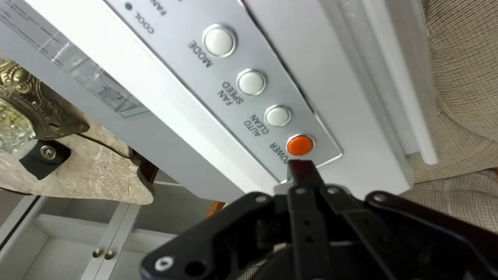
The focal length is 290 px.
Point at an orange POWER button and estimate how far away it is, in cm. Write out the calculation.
Pixel: (299, 145)
Opposite edges: (286, 145), (314, 145)
Size in pixels = 314 − 286 = 28 px
True size ≈ 1.7 cm
Depth = focal length × true size ÷ size in pixels = 290 × 1.7 ÷ 28 = 17.6 cm
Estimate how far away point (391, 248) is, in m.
0.083
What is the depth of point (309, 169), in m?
0.151
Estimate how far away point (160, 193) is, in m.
1.453
